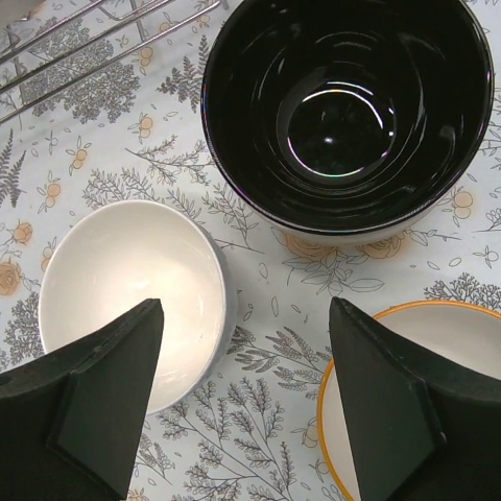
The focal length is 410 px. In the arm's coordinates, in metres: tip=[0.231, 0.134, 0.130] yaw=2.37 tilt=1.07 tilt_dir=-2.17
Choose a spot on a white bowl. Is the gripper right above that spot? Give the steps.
White bowl: at (136, 251)
Spot straight below the gripper: (301, 315)
Error right in the image: about -0.103 m
Error up in the image: about 0.041 m
Image right, in the arm's axes = (cos(yaw), sin(yaw)) = (cos(2.37), sin(2.37)) = (-0.717, 0.697)
Image up, in the arm's axes = (-sin(yaw), cos(yaw)) = (-0.697, -0.717)
Move = error right * image right + error up * image up = -0.103 * (-0.717, 0.697) + 0.041 * (-0.697, -0.717) = (0.045, -0.101) m
Goal = tip + move = (0.231, 0.134) + (0.045, -0.101) = (0.276, 0.033) m
Distance to move = sqrt(0.045^2 + (-0.101)^2) = 0.111 m
Lined up (within 0.02 m)? 0.111 >= 0.02, so no
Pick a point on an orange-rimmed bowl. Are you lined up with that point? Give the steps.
Orange-rimmed bowl: at (470, 334)
Spot straight below the gripper: (301, 315)
Error right in the image: about 0.090 m
Error up in the image: about -0.010 m
Image right, in the arm's axes = (cos(yaw), sin(yaw)) = (cos(2.37), sin(2.37)) = (-0.717, 0.697)
Image up, in the arm's axes = (-sin(yaw), cos(yaw)) = (-0.697, -0.717)
Move = error right * image right + error up * image up = 0.090 * (-0.717, 0.697) + (-0.010) * (-0.697, -0.717) = (-0.058, 0.070) m
Goal = tip + move = (0.231, 0.134) + (-0.058, 0.070) = (0.173, 0.204) m
Distance to move = sqrt((-0.058)^2 + 0.070^2) = 0.091 m
Lined up (within 0.02 m)? 0.091 >= 0.02, so no
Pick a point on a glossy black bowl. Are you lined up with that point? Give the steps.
Glossy black bowl: at (347, 109)
Spot straight below the gripper: (301, 315)
Error right in the image: about 0.037 m
Error up in the image: about 0.098 m
Image right, in the arm's axes = (cos(yaw), sin(yaw)) = (cos(2.37), sin(2.37)) = (-0.717, 0.697)
Image up, in the arm's axes = (-sin(yaw), cos(yaw)) = (-0.697, -0.717)
Move = error right * image right + error up * image up = 0.037 * (-0.717, 0.697) + 0.098 * (-0.697, -0.717) = (-0.095, -0.044) m
Goal = tip + move = (0.231, 0.134) + (-0.095, -0.044) = (0.136, 0.090) m
Distance to move = sqrt((-0.095)^2 + (-0.044)^2) = 0.105 m
Lined up (within 0.02 m)? 0.105 >= 0.02, so no
